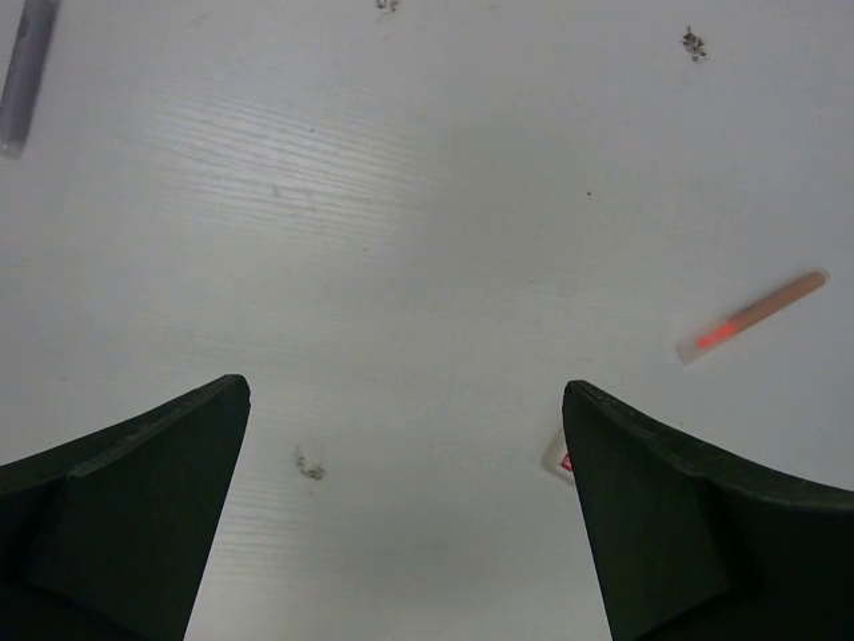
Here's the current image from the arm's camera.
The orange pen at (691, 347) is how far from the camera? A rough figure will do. 335 millimetres
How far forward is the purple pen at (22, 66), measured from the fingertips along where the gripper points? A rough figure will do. 191 millimetres
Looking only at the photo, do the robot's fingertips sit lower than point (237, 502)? no
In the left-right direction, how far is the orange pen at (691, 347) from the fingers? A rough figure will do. 179 millimetres right
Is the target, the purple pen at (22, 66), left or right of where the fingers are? left
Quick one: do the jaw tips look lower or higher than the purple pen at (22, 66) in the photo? lower
